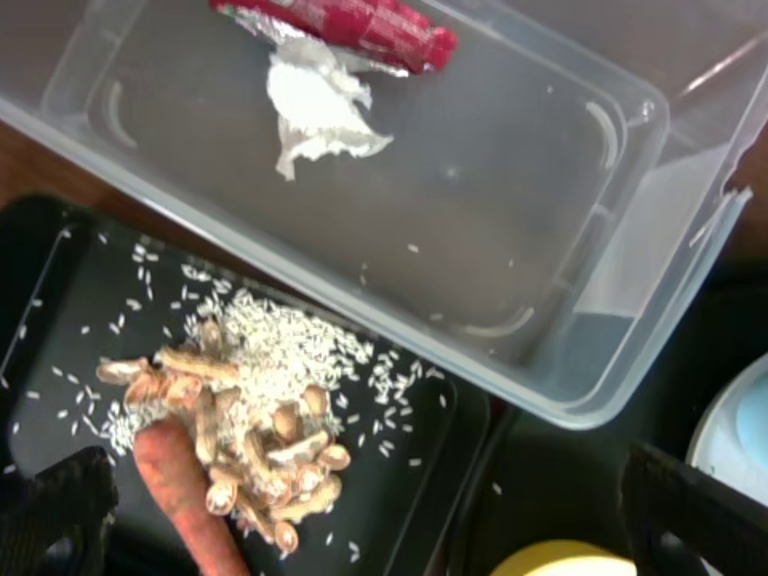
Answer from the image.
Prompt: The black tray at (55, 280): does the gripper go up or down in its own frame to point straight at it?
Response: It's down in the gripper's frame.

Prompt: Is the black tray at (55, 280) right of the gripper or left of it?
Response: Hmm, left.

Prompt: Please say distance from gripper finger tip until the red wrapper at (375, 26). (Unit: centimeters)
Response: The red wrapper at (375, 26) is 26.9 cm away.

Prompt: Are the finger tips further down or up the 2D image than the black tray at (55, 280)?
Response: In the 2D image, the finger tips appear further down.

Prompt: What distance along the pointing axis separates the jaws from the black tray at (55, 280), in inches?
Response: 8.0 in forward.

